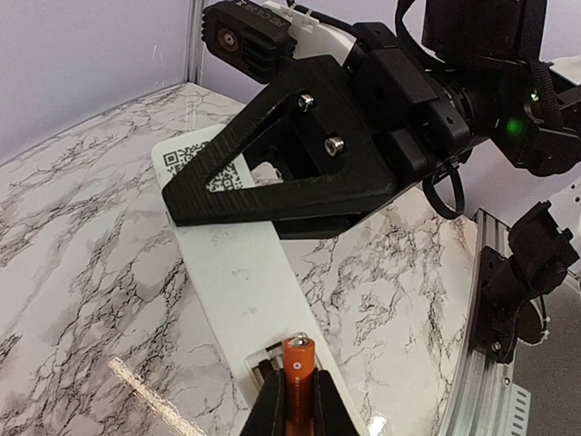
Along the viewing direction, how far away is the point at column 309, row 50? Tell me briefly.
The distance between the lens and the point at column 309, row 50 is 14.2 cm.
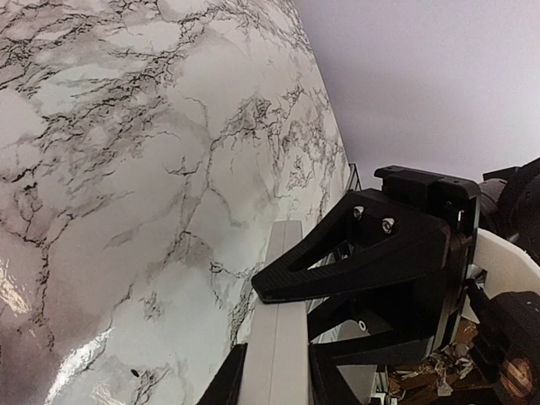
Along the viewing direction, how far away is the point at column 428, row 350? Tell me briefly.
The distance between the lens and the point at column 428, row 350 is 11.9 cm.
